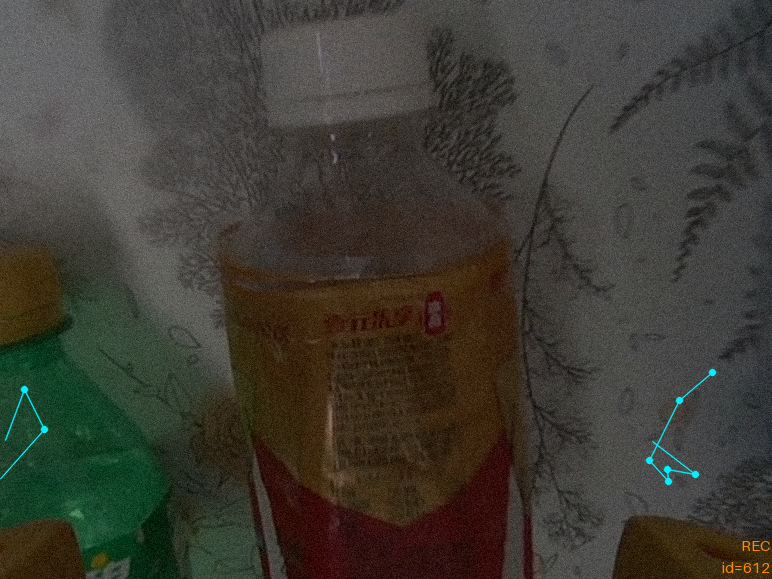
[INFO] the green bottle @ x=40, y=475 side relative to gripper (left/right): left
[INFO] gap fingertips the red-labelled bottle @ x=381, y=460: 3cm
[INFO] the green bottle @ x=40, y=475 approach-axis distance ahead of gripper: 4cm
